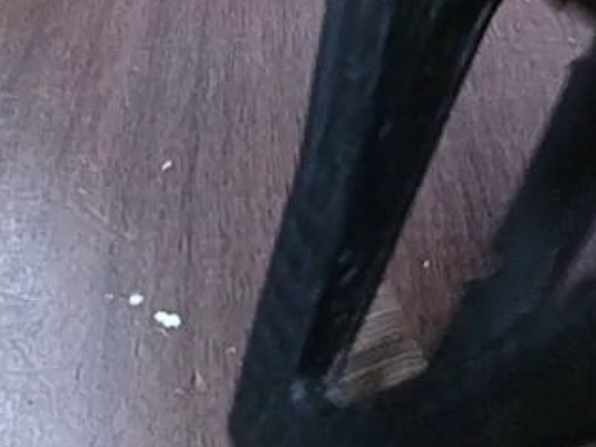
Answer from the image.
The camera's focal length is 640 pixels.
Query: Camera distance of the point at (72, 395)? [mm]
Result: About 107 mm
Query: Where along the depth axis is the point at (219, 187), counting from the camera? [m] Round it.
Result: About 0.13 m
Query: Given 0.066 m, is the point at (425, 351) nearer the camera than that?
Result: No
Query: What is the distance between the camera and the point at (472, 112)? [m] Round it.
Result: About 0.14 m
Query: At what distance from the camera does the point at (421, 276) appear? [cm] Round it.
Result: About 12 cm
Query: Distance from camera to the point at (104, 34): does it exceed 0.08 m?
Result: Yes
